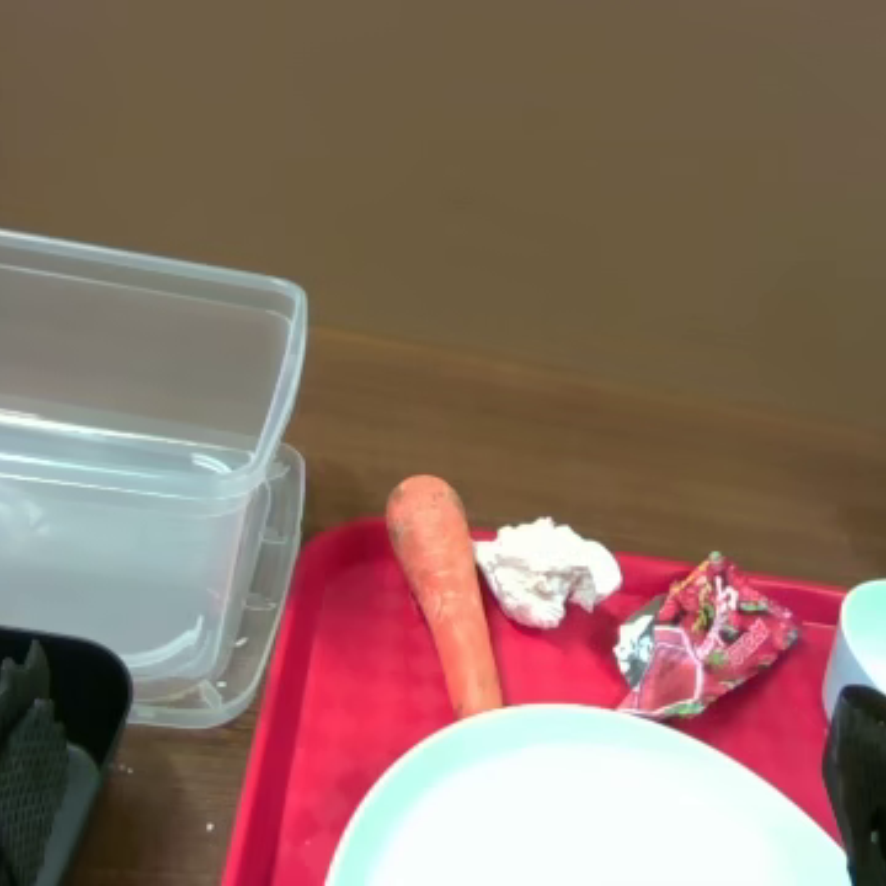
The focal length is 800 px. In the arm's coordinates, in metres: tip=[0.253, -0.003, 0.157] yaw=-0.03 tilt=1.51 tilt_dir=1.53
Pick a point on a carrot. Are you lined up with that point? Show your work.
Carrot: at (429, 532)
Spot straight below the gripper: below the picture
Offset right in the picture: about 0.020 m
Offset up in the picture: about 0.220 m
Picture right, in the arm's axes = (cos(yaw), sin(yaw)) = (cos(-0.03), sin(-0.03)) = (1.000, -0.030)
Picture up, in the arm's axes = (-sin(yaw), cos(yaw)) = (0.030, 1.000)
Move = offset right * picture right + offset up * picture up = 0.020 * (1.000, -0.030) + 0.220 * (0.030, 1.000) = (0.027, 0.219) m
New position = tip + move = (0.253, -0.003) + (0.027, 0.219) = (0.280, 0.216) m
Distance to move = sqrt(0.027^2 + 0.219^2) = 0.221 m
Lined up (within 0.02 m)? 0.221 >= 0.02, so no
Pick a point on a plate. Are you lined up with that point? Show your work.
Plate: at (572, 796)
Spot straight below the gripper: below the picture
Offset right in the picture: about 0.080 m
Offset up in the picture: about 0.116 m
Picture right, in the arm's axes = (cos(yaw), sin(yaw)) = (cos(-0.03), sin(-0.03)) = (1.000, -0.030)
Picture up, in the arm's axes = (-sin(yaw), cos(yaw)) = (0.030, 1.000)
Move = offset right * picture right + offset up * picture up = 0.080 * (1.000, -0.030) + 0.116 * (0.030, 1.000) = (0.083, 0.114) m
New position = tip + move = (0.253, -0.003) + (0.083, 0.114) = (0.336, 0.111) m
Distance to move = sqrt(0.083^2 + 0.114^2) = 0.141 m
Lined up (within 0.02 m)? 0.141 >= 0.02, so no
